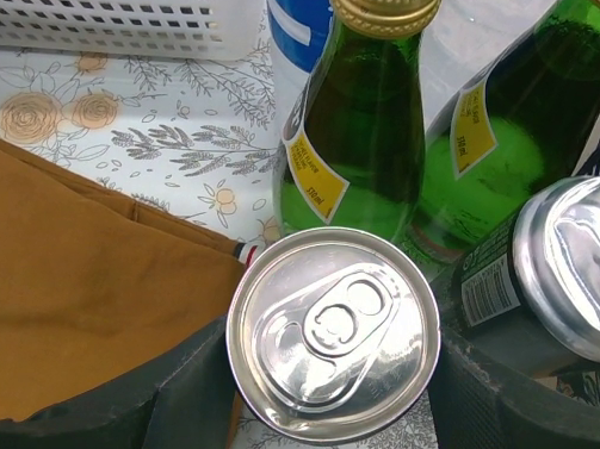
In which lateral direction, left or right, does the white basket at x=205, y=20 sit relative to the gripper?
Left.
does the silver-topped can at x=333, y=334 fall within 10 mm of gripper tips
Reply YES or NO.
NO.
How far back from the lens is the white basket? Use millimetres.
About 258 mm.
